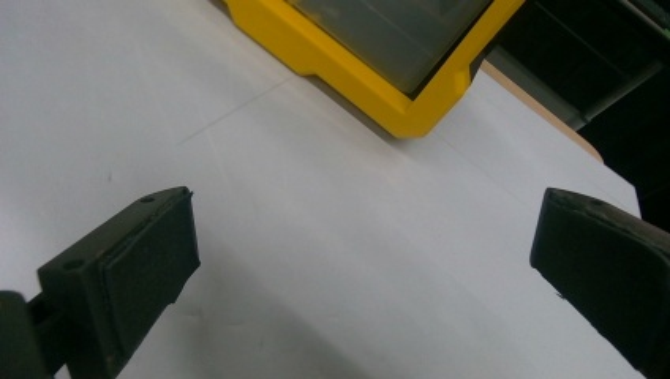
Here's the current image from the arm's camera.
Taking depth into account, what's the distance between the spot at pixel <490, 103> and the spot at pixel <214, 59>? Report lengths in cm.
23.2 centimetres

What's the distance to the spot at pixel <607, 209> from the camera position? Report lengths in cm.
7.6 centimetres

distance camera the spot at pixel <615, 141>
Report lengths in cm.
125.2 centimetres

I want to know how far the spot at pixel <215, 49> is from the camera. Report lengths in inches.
7.2 inches

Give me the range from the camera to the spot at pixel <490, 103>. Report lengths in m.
0.297 metres

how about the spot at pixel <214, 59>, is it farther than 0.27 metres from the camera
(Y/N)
N

